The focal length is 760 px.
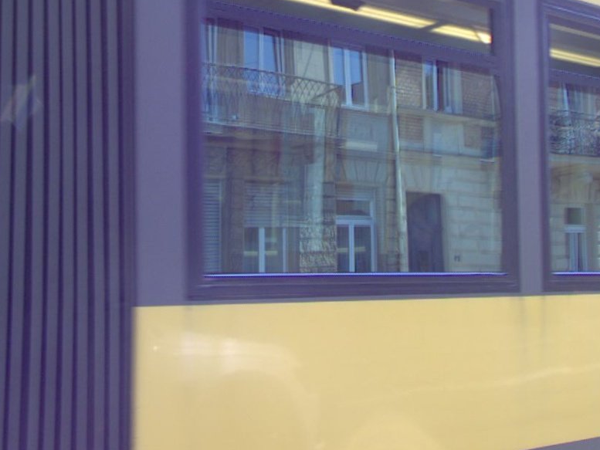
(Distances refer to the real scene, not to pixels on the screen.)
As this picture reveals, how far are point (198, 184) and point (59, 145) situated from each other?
1.79 feet

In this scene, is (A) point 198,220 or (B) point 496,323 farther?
(B) point 496,323

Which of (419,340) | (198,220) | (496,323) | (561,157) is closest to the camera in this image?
(198,220)

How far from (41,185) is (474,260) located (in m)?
2.16

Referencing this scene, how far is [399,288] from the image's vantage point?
3014mm

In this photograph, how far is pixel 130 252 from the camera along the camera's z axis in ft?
7.54

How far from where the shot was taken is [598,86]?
3923mm

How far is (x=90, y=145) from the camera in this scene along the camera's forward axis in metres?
2.23

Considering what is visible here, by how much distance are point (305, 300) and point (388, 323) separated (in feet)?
1.41

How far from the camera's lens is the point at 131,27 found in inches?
93.6

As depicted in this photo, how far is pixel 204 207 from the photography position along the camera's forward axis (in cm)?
253

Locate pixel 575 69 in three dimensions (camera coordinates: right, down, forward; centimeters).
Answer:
(124, -68, 376)

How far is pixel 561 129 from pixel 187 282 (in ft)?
6.98

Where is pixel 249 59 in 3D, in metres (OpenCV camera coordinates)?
(-0.18, -0.56, 2.70)

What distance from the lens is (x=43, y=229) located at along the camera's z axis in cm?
210

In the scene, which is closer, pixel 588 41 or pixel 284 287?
pixel 284 287

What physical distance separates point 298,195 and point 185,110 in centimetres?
49

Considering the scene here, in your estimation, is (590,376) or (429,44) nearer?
(429,44)

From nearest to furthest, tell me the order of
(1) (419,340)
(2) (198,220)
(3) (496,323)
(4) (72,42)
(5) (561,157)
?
(4) (72,42)
(2) (198,220)
(1) (419,340)
(3) (496,323)
(5) (561,157)

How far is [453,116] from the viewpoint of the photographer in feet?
22.6

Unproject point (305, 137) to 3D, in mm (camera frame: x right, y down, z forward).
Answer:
(13, -296, 2715)

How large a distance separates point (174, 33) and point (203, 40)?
5.7 inches

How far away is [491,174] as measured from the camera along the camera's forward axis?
6632mm
